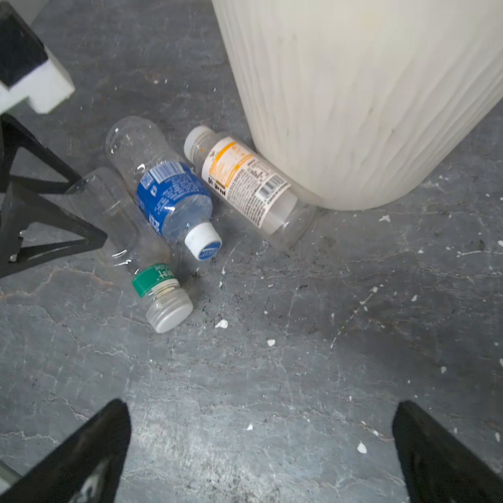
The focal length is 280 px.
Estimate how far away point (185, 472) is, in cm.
25.2
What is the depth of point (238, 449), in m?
0.25
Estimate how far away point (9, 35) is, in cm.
15.6
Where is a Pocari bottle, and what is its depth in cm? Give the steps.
Pixel: (172, 198)
Endpoints: (121, 120), (212, 256)
Span in the image = √((212 - 121)² + (256 - 120)²) = 164 px
Actual span ≈ 16.4 cm
Depth = focal length · actual span / span in the image = 280 · 16.4 / 164 = 28.0 cm
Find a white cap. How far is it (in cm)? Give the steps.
Pixel: (203, 242)
Endpoints: (194, 227), (213, 256)
Span in the image = √((213 - 194)² + (256 - 227)²) = 35 px
Actual span ≈ 3.1 cm
Depth = focal length · actual span / span in the image = 280 · 3.1 / 35 = 24.8 cm
